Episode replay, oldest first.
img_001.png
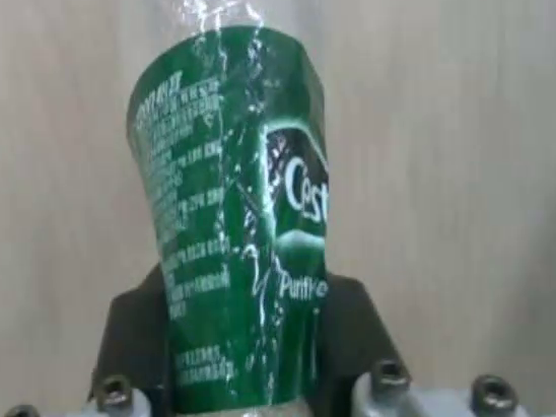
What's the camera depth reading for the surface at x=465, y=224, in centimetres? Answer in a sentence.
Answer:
It's 25.9 cm away.
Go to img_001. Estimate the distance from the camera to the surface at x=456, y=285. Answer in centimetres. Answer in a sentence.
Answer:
The camera is 24.6 cm from the surface at x=456, y=285.
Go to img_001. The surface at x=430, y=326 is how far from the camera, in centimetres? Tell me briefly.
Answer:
23.4 cm.
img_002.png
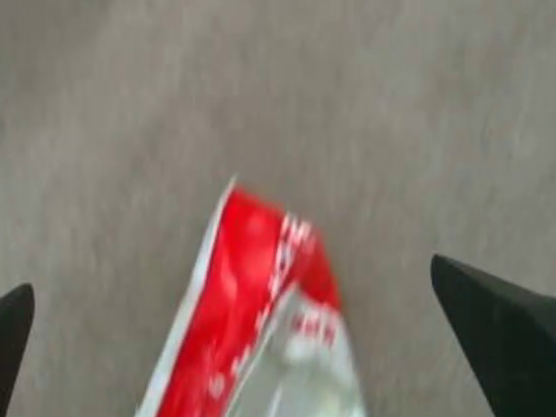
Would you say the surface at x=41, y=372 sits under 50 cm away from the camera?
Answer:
Yes
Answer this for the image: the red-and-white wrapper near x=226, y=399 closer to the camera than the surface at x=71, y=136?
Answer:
Yes
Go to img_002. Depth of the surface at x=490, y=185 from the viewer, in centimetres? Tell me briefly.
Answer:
27.2 cm, roughly.
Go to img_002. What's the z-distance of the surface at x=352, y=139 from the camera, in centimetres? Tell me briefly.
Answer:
Approximately 28.2 cm.
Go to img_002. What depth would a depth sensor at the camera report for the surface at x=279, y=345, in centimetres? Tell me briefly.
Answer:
22.6 cm or so.
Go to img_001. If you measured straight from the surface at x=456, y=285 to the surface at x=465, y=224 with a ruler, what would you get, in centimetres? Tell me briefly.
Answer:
Straight line: 2.6 cm.
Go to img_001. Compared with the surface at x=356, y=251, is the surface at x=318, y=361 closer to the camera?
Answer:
Yes
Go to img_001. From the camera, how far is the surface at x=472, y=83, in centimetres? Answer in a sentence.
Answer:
It's 29.1 cm away.
